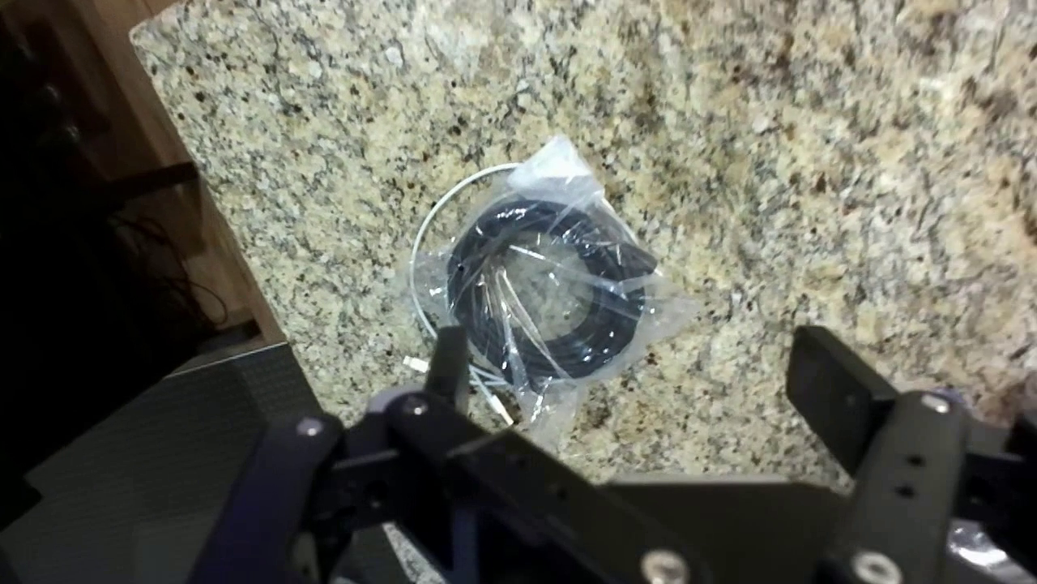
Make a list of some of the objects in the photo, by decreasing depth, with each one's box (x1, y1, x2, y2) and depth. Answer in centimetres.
clear plastic bag: [413, 137, 697, 449], 41.7 cm
black coiled cable: [447, 199, 656, 383], 41.1 cm

